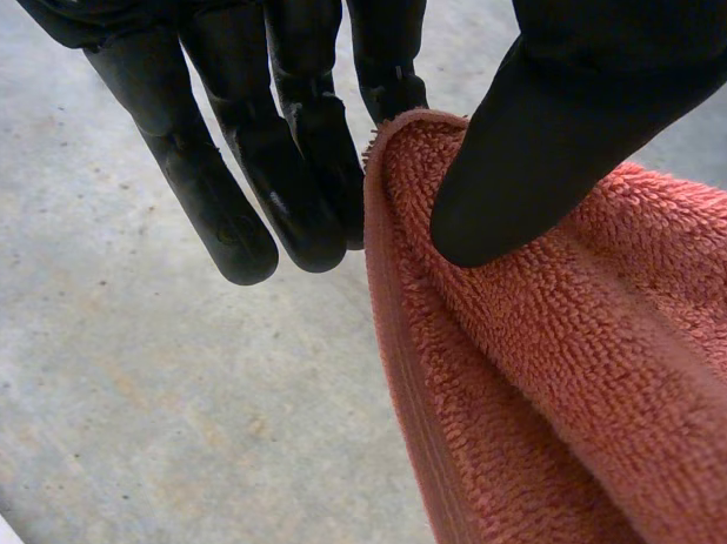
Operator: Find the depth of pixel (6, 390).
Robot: 68 centimetres
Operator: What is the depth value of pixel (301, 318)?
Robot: 75 centimetres
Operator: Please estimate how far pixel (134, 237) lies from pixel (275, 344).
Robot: 29 centimetres
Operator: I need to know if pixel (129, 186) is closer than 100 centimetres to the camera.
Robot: Yes
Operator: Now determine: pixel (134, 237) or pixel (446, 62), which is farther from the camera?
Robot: Pixel (446, 62)
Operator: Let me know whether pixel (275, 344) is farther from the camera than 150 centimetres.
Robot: No
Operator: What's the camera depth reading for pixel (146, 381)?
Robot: 70 centimetres
